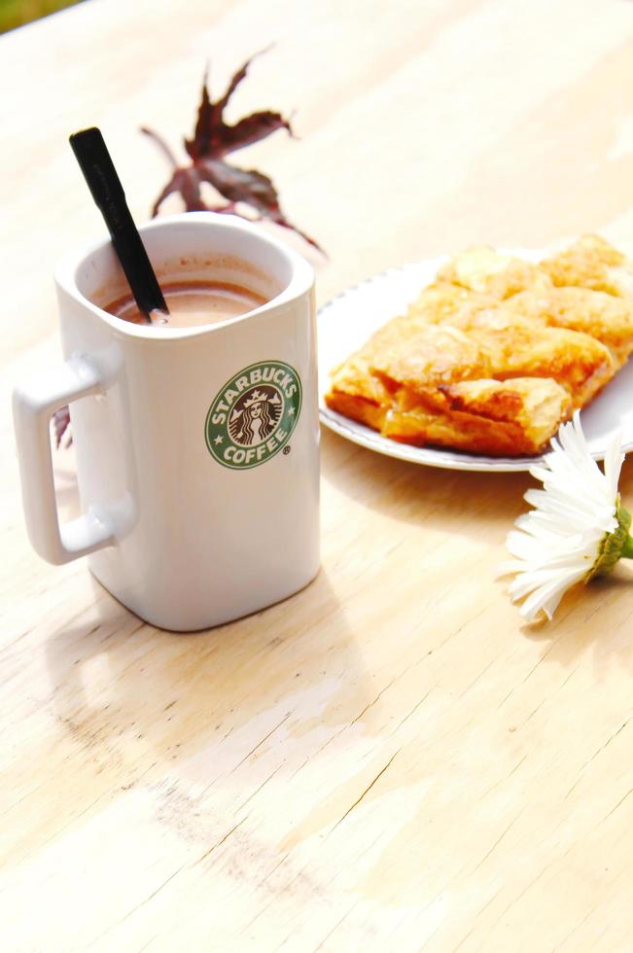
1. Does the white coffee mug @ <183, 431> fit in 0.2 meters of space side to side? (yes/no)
yes
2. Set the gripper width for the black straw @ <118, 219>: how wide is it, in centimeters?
0.8 centimeters
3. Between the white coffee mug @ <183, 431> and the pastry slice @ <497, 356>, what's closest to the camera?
the white coffee mug
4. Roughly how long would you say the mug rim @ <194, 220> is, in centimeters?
7.8 centimeters
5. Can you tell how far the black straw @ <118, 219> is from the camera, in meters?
0.575 meters
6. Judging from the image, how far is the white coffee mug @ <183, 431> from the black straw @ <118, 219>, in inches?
2.8 inches
